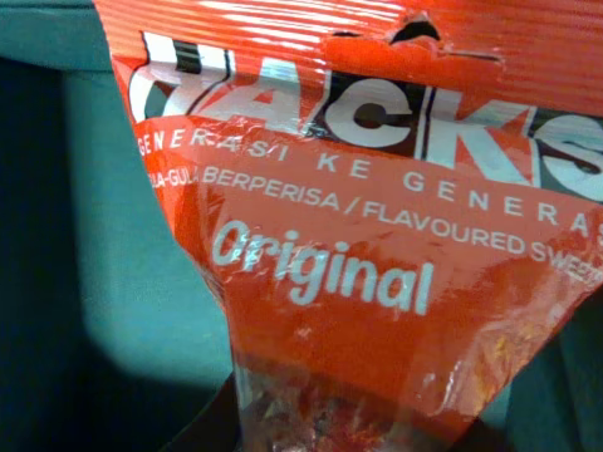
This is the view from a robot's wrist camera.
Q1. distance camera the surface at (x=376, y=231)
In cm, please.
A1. ~7.2 centimeters

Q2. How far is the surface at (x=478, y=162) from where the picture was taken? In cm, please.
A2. ~7.6 centimeters

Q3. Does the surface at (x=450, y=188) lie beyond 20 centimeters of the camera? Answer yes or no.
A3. no

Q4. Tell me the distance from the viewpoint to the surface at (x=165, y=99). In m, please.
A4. ~0.085 meters

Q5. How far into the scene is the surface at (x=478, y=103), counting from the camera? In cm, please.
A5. ~7.7 centimeters

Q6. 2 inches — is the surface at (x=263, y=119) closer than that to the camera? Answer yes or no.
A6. no

